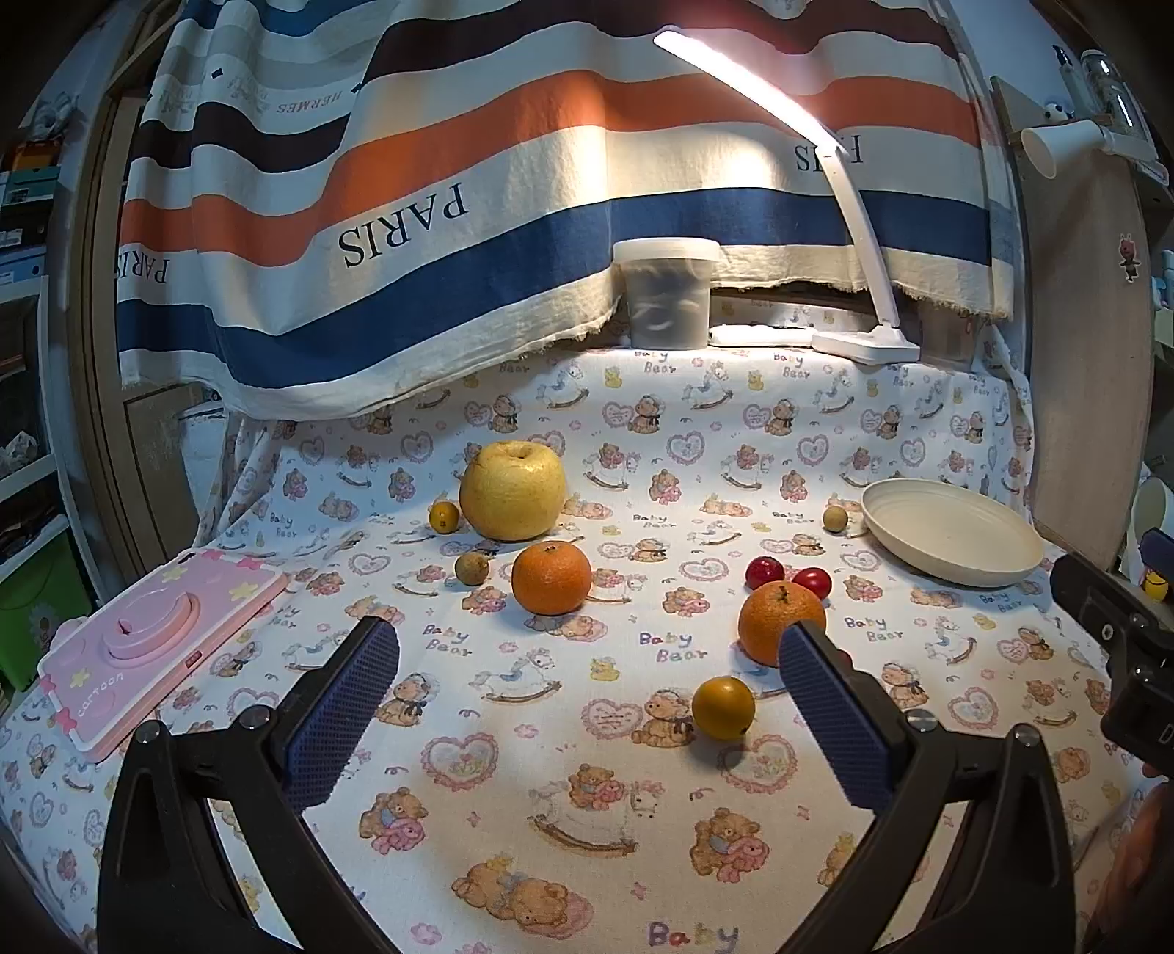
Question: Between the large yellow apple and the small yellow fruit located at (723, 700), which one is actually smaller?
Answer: the small yellow fruit

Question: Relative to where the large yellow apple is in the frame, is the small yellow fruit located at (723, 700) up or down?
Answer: down

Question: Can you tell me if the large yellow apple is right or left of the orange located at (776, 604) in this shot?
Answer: left

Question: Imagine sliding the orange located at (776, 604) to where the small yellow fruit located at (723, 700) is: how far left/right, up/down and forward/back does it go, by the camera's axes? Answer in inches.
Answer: 1.6 in left; 1.2 in down; 1.7 in back

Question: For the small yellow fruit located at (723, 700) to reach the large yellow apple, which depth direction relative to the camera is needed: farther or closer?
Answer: farther

